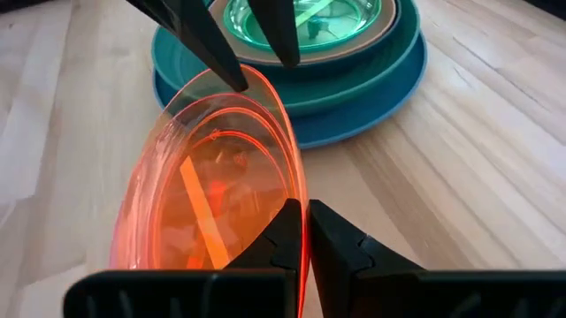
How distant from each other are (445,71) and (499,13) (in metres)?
0.123

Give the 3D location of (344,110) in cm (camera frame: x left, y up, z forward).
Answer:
(-5.0, 3.9, 22.4)

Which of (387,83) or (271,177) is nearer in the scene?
(271,177)

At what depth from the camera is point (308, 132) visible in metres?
0.216

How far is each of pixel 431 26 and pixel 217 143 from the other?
0.948ft

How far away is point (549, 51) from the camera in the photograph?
266 mm

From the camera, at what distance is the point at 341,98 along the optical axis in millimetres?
207

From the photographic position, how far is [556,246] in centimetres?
16.9

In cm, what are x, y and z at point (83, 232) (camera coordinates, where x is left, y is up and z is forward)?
(14.4, -5.3, 20.7)

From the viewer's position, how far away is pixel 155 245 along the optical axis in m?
0.139

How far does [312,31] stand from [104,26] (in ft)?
1.004

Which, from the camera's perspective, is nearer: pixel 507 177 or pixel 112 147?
pixel 507 177

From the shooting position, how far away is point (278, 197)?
0.125 meters

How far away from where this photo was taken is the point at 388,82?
0.763 ft

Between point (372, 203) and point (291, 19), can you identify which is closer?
point (291, 19)

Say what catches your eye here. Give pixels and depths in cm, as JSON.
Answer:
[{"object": "teal plate", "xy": [402, 44], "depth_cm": 23.7}, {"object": "wide blue plate", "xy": [389, 98], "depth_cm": 22.7}, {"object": "translucent green plate", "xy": [309, 18], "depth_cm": 28.0}]

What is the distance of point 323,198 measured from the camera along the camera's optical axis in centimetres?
20.3

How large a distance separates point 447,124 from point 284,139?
169 millimetres
